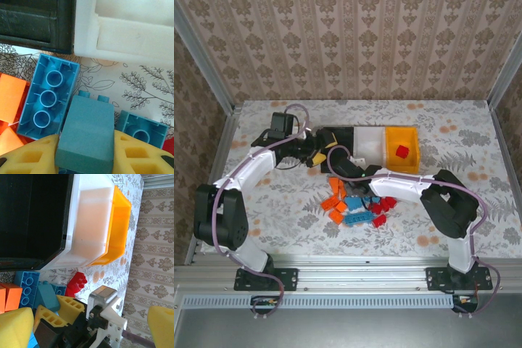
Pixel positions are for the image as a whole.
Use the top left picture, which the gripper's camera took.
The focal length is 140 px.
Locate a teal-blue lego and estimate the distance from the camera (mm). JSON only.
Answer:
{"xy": [89, 123], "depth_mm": 91}

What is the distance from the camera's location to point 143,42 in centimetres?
9.2

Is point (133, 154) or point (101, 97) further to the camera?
point (101, 97)

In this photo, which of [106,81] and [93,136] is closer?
[93,136]

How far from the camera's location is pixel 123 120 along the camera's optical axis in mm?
111

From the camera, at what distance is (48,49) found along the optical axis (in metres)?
0.100

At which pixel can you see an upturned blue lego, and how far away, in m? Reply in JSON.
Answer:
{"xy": [49, 98], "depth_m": 0.109}

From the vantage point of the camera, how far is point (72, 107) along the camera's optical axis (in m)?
0.098

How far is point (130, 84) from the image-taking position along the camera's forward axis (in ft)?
0.426

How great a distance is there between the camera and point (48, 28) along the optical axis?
9.0 cm

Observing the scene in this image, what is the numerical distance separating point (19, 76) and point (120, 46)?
9.3 cm

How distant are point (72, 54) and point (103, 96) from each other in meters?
0.048

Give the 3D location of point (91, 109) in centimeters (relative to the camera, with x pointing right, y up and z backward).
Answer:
(0.3, -1.6, -10.0)

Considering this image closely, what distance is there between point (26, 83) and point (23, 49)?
0.049 metres

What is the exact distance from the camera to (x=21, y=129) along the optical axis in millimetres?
102

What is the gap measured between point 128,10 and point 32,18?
0.090 meters

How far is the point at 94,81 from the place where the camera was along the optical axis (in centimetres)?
12.9

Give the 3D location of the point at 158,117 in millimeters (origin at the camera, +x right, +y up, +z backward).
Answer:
(64, -27, -129)

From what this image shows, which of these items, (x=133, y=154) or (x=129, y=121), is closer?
(x=133, y=154)
